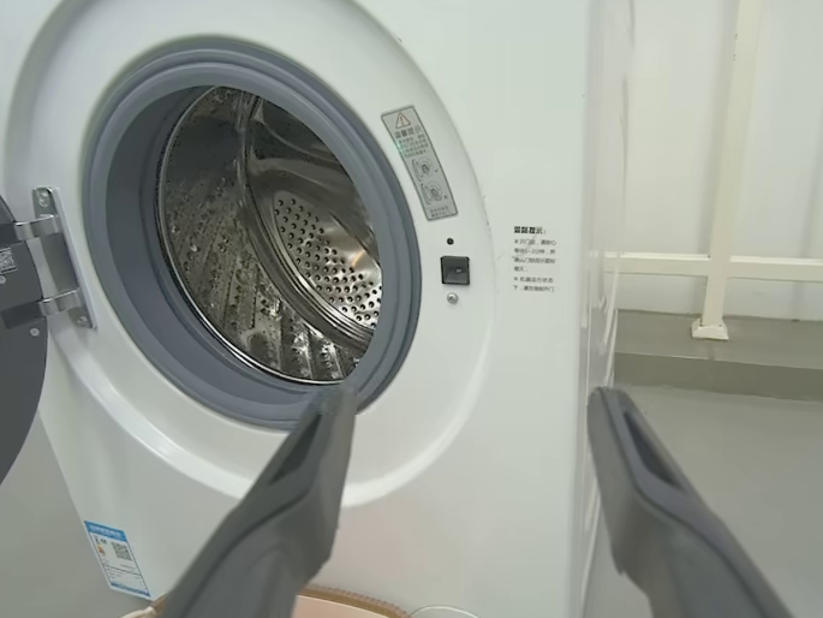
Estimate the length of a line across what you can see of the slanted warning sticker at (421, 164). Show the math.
Physical span ≈ 8.2 cm
Edges: (397, 110), (445, 216)
Span in pixels = sqrt((445 - 397)^2 + (216 - 110)^2) = 116 px
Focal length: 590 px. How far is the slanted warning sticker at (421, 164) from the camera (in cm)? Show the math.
Depth = focal length * physical span / span in pixels = 590 * 8.2 / 116 = 41.7 cm
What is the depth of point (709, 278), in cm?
127.7
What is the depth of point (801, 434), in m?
1.073
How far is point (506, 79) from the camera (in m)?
0.373
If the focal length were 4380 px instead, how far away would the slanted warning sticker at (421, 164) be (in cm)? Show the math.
Depth = focal length * physical span / span in pixels = 4380 * 8.2 / 116 = 309.6 cm
